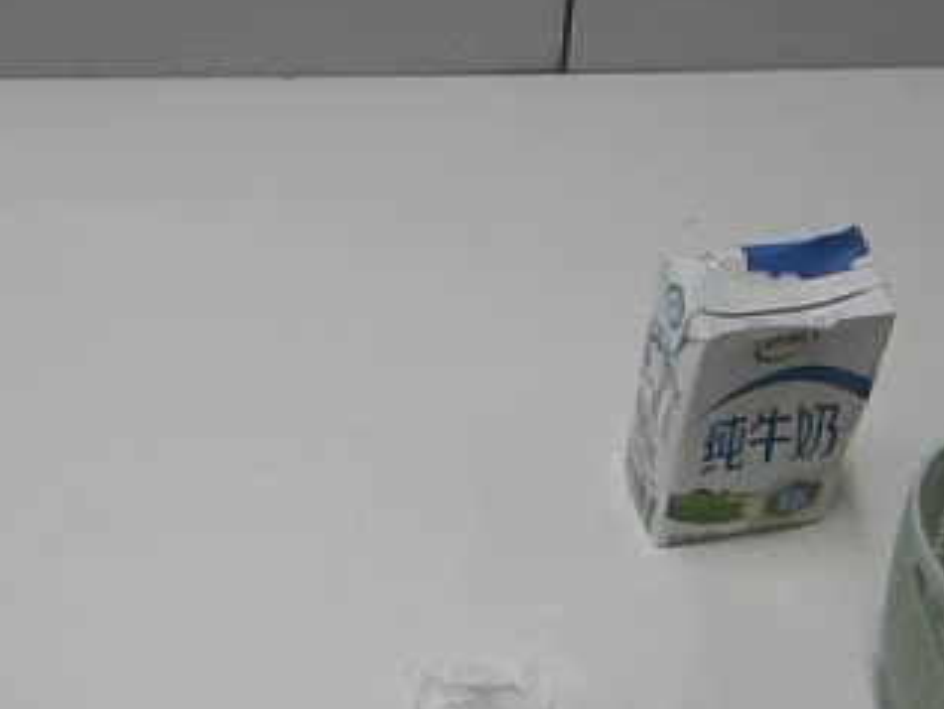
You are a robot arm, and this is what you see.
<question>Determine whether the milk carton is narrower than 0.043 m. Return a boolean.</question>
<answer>false</answer>
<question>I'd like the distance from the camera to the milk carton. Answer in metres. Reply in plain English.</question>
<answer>0.439 m.</answer>
